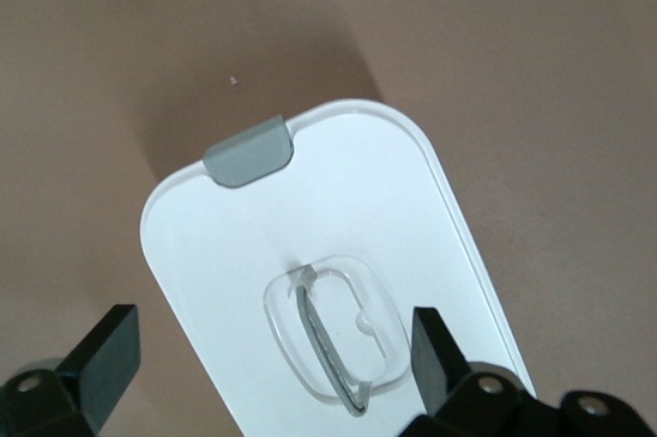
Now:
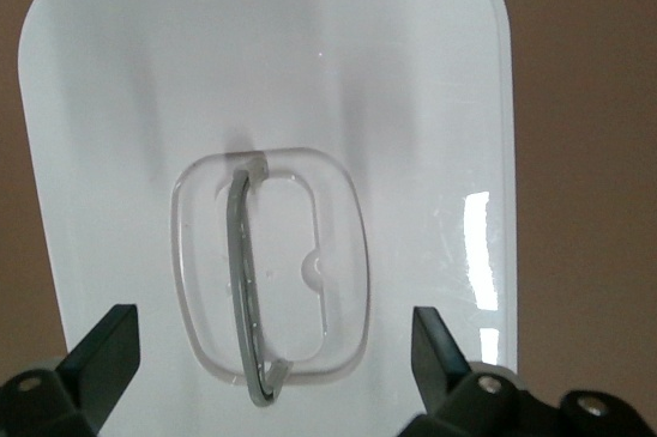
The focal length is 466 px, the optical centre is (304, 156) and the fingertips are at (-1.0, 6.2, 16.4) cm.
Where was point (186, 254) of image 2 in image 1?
[283, 336]
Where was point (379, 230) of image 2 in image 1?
[395, 289]
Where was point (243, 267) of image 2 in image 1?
[319, 340]
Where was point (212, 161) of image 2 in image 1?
[280, 278]
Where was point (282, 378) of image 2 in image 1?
[368, 393]
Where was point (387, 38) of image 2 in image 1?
[358, 180]
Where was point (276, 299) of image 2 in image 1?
[347, 347]
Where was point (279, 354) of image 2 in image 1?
[361, 379]
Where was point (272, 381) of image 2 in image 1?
[361, 398]
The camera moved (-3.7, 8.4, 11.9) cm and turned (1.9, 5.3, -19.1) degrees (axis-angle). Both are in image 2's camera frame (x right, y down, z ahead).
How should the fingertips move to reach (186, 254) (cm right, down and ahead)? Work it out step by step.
Same point in image 1: (283, 336)
Lens distortion: small
With the camera's turn undone = (283, 336) rotated by (-1.9, -5.3, 19.1) degrees = (177, 332)
Parallax in y = 332 - 254 = 78 px
Pixels from centre = 332 - 156 = 176 px
Depth = (focal length * move down - pixels from centre * move ahead) / parallax = (466 * 8.4 - 176 * 11.9) / 78 = (3914.4 - 2094.4) / 78 = 1820 / 78 = 23.3 cm
Right of the camera = (x - centre x) * depth / focal length = (186 - 304) * 23.3 / 466 = -5.9 cm
Down from the camera = (y - centre y) * depth / focal length = (254 - 156) * 23.3 / 466 = 4.9 cm
From the fingertips = (right, down, depth) - fingertips = (-5.9, 4.9, 23.3) - (-1.0, 6.2, 16.4) = (-4.9, -1.3, 6.9) cm
Is that point where the fingertips would close? no
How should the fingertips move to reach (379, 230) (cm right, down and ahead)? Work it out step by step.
Same point in image 1: (395, 289)
Lens distortion: small
With the camera's turn undone = (395, 289) rotated by (-1.9, -5.3, 19.1) degrees = (302, 320)
Parallax in y = 320 - 230 = 90 px
Pixels from centre = 320 - 156 = 164 px
Depth = (focal length * move down - pixels from centre * move ahead) / parallax = (466 * 8.4 - 164 * 11.9) / 90 = (3914.4 - 1951.6) / 90 = 1962.8 / 90 = 21.8 cm
Right of the camera = (x - centre x) * depth / focal length = (379 - 304) * 21.8 / 466 = 3.5 cm
Down from the camera = (y - centre y) * depth / focal length = (230 - 156) * 21.8 / 466 = 3.5 cm
From the fingertips = (right, down, depth) - fingertips = (3.5, 3.5, 21.8) - (-1.0, 6.2, 16.4) = (4.5, -2.7, 5.4) cm
Is that point where the fingertips would close? no
